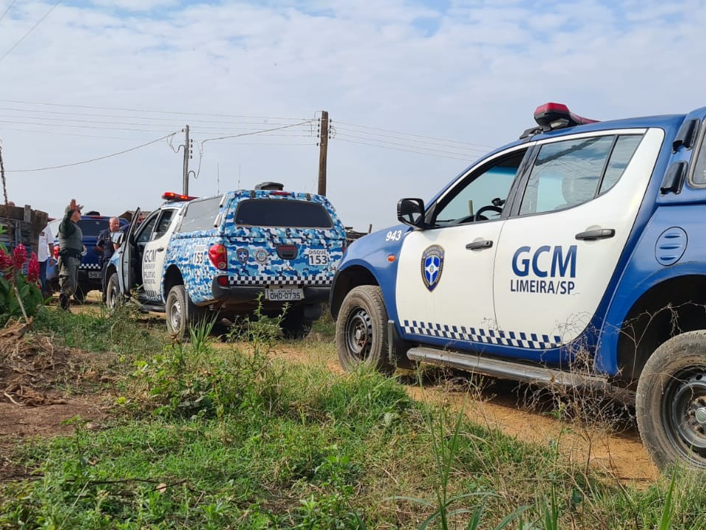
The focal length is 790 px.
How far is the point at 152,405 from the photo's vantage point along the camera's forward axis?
16.2 feet

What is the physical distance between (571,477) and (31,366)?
14.5 ft

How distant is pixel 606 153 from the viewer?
4852 mm

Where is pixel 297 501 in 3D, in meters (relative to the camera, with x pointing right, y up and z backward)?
(-0.24, -1.01, -3.39)

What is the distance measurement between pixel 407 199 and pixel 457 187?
0.38 meters

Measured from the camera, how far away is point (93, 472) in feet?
10.9

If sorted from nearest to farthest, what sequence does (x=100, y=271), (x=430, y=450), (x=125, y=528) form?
(x=125, y=528), (x=430, y=450), (x=100, y=271)

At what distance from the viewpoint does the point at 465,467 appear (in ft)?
12.1

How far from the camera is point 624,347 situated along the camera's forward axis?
4402 millimetres

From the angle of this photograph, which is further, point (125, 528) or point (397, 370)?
point (397, 370)

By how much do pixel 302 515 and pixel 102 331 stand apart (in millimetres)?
6529

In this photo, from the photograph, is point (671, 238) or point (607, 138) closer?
point (671, 238)

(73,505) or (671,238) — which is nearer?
(73,505)

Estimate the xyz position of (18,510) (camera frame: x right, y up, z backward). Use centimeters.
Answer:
(-124, -91, -287)

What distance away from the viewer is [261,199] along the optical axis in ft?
30.7

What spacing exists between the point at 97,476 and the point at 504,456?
1833 millimetres

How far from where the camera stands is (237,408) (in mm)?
4798

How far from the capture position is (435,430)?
4074mm

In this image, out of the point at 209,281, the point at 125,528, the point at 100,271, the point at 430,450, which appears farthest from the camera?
the point at 100,271

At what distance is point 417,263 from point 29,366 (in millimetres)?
3154

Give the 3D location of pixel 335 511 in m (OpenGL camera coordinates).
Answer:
(-0.07, -0.96, -3.10)

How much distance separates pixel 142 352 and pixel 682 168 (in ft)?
16.7

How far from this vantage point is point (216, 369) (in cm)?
508
